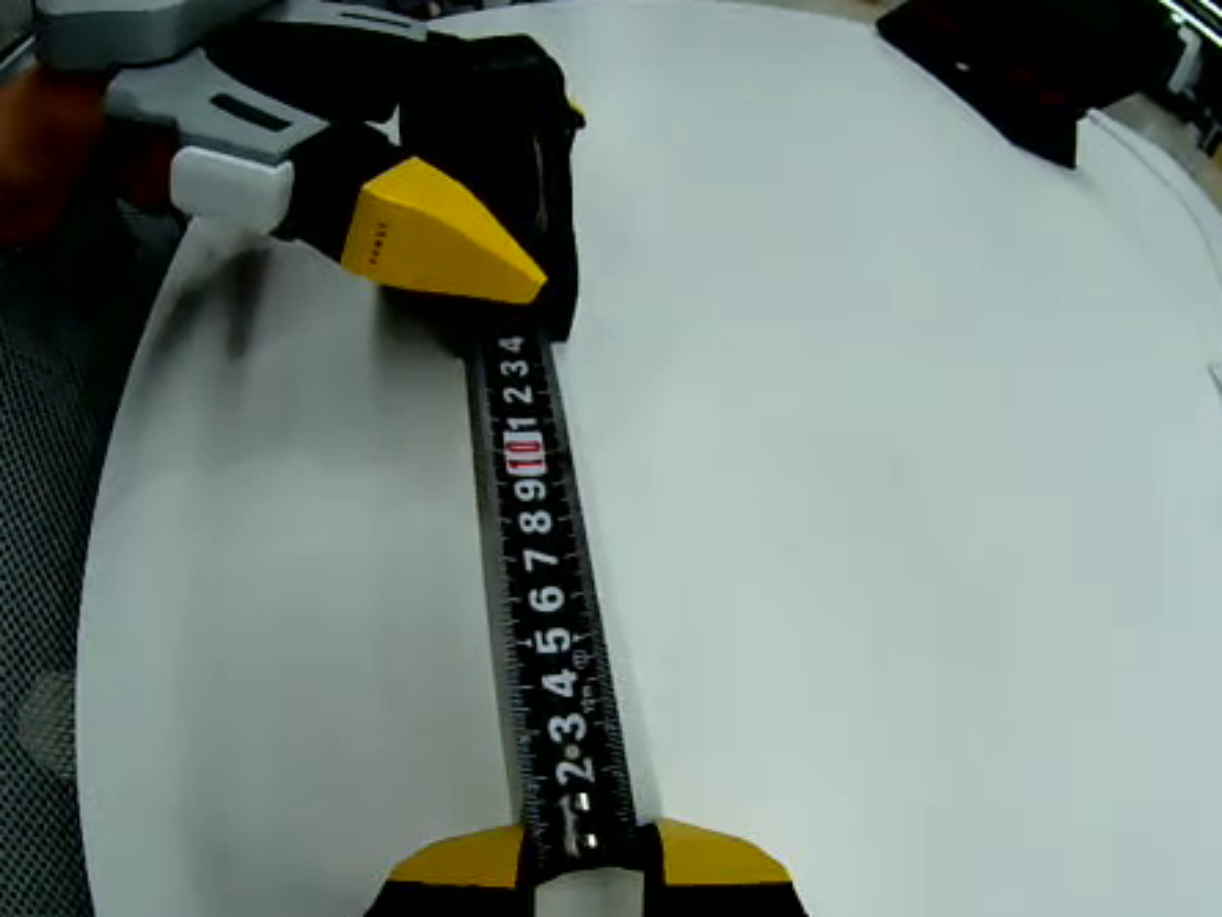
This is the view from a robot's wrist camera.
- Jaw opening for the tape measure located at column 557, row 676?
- Around 22 millimetres
